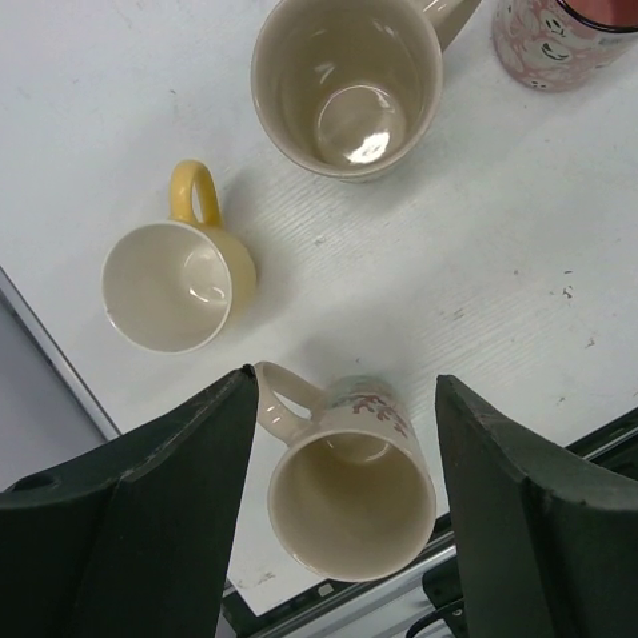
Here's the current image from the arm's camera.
Prompt: What's the camera depth reading for the yellow mug at (x=178, y=276)?
Options: 1.208m | 0.677m | 0.379m | 0.212m
Response: 0.379m

Prompt: Gripper needs to go left or right to reach the pink mug at (x=554, y=43)?
Options: right | left
Response: right

Prompt: How far away is the beige cup at (x=346, y=71) from the hand's fingertips?
Options: 1.329m | 0.769m | 0.445m | 0.258m
Response: 0.258m

Prompt: How far should the end effector advance along its axis to be level with the pink mug at (x=554, y=43)?
Options: 0.225m | 0.345m
Response: 0.225m

Prompt: Is the yellow mug at (x=178, y=276) right of the gripper or left of it?
Options: left | right
Response: left

